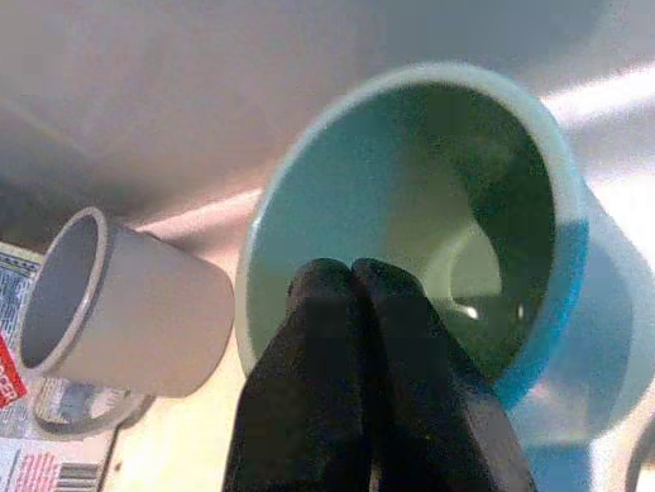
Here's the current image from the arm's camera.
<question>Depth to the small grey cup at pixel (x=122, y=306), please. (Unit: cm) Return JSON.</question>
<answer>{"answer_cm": 22.9}</answer>
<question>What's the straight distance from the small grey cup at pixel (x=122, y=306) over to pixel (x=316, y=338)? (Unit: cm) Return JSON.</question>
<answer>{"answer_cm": 18.4}</answer>
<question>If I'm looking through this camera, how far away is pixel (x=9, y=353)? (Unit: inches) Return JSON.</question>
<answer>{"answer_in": 10.3}</answer>
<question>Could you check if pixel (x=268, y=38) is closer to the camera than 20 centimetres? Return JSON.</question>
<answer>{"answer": true}</answer>
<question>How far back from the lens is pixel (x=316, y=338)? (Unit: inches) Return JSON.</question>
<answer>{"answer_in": 2.8}</answer>
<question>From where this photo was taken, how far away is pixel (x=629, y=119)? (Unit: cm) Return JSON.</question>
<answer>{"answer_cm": 14.3}</answer>
